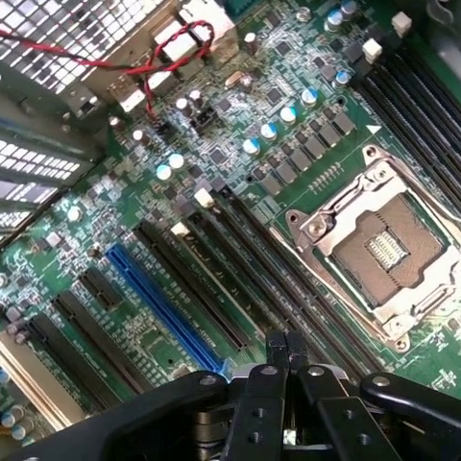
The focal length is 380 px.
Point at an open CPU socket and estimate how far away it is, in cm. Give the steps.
Location: (386, 245)
Edge pixels: (337, 193), (446, 308)
Apparent size = sqrt((446 - 337)^2 + (308 - 193)^2) = 158 px
Real size: about 8.9 cm
Depth = focal length * real size / apparent size = 380 * 8.9 / 158 = 21.4 cm
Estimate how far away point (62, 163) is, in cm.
18.5
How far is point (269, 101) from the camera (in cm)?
21.0
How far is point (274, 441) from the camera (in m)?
0.074
